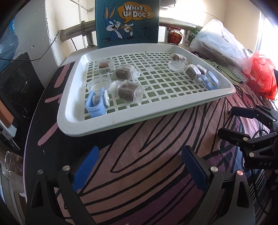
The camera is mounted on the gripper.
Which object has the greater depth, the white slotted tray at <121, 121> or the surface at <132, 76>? The more distant is the surface at <132, 76>.
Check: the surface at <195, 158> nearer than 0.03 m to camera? no
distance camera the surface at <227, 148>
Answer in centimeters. Its depth is about 11.4 cm.
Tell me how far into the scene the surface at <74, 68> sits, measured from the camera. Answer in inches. 6.7 in or so.
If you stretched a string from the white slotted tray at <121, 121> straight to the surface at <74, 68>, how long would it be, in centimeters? Just about 16.8 cm.
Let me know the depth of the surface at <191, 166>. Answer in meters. It's 0.083 m away.
